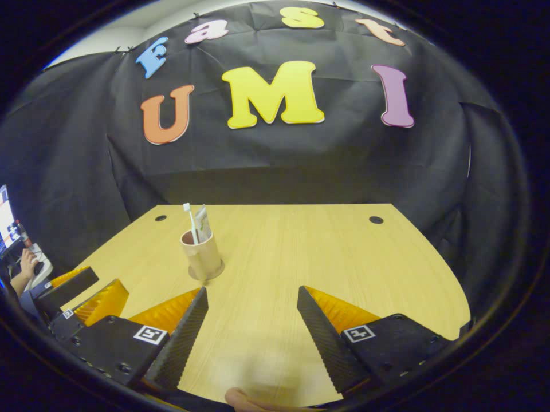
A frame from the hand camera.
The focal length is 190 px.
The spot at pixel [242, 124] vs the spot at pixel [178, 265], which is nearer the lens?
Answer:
spot at pixel [178, 265]
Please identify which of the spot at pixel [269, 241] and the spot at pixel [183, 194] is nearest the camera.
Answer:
spot at pixel [269, 241]
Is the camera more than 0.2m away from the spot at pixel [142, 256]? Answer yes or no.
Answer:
Yes.
